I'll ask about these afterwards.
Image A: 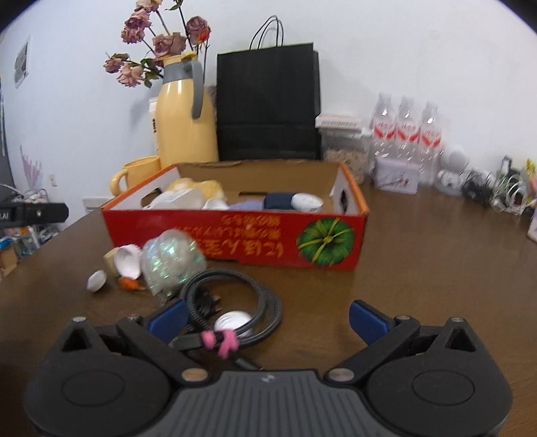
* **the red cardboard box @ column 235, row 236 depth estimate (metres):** 0.26
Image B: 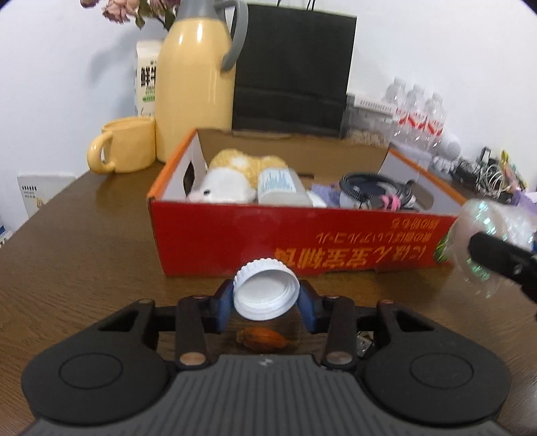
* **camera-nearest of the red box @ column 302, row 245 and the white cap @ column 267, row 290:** white cap
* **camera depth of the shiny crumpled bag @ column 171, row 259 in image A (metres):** 0.22
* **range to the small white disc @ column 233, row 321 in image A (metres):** 0.20
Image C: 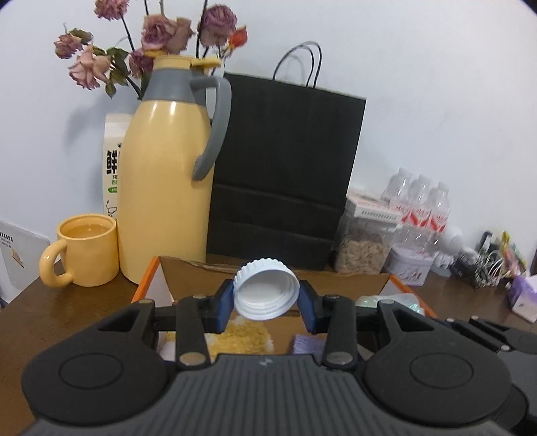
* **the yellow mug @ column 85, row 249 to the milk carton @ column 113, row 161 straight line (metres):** 0.16
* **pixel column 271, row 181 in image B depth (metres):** 0.20
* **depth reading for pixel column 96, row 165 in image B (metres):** 0.30
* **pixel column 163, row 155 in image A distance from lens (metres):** 0.50
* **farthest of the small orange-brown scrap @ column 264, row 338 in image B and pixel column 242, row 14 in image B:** pixel column 242, row 14 in image B
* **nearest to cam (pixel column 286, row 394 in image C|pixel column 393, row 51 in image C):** pixel column 286, row 394 in image C
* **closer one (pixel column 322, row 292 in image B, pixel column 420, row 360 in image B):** pixel column 420, row 360 in image B
